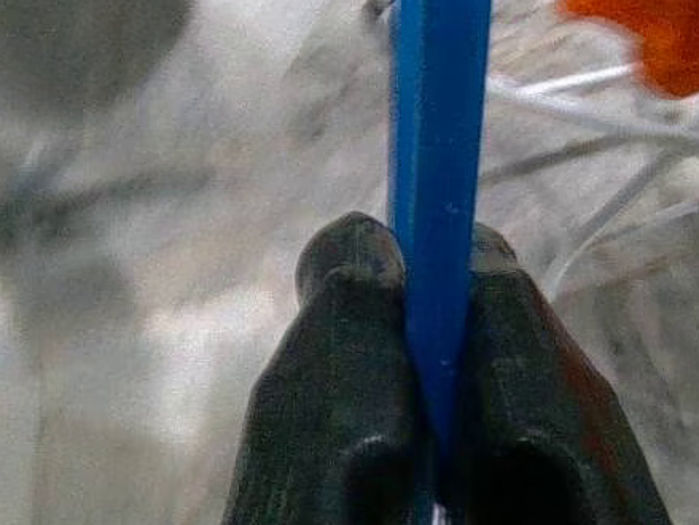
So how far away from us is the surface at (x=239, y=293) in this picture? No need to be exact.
78 centimeters

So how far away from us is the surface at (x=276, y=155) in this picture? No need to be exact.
81 centimeters

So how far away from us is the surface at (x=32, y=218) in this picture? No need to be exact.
70 centimeters

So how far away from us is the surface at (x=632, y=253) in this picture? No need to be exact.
101 centimeters

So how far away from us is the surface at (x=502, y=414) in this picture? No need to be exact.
6 centimeters

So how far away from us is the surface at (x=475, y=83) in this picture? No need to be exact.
6 centimeters

